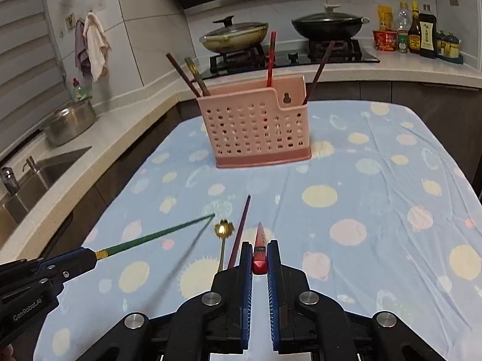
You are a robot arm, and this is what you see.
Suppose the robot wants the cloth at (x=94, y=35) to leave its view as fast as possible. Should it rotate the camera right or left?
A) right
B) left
A
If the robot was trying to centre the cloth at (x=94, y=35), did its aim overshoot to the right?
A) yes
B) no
A
